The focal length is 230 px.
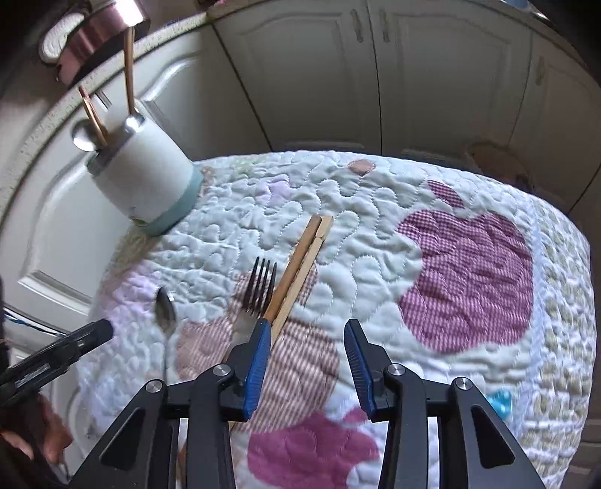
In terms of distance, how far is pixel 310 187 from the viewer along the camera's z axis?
0.198m

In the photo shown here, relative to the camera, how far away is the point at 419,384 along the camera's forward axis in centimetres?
6.7

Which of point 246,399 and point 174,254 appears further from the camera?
point 174,254

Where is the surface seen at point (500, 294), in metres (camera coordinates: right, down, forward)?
(0.145, 0.020, 0.123)

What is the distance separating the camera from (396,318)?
140 millimetres

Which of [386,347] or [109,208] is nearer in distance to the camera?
[386,347]

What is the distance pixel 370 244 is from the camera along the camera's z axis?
0.166m

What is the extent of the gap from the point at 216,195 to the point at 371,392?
0.773 feet

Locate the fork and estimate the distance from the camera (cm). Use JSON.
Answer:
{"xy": [259, 288], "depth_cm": 17.0}

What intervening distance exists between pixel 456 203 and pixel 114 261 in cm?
40.4

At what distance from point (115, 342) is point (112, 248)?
0.308 metres

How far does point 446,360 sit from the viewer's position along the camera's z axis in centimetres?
11.8

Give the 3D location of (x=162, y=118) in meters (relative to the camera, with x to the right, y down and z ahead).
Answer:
(-0.344, -0.363, 0.403)

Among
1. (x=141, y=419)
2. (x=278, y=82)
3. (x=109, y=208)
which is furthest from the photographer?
(x=278, y=82)

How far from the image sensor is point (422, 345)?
0.418 ft

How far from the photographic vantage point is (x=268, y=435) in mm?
125

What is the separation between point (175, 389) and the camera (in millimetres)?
68

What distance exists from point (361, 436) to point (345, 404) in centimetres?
2.5
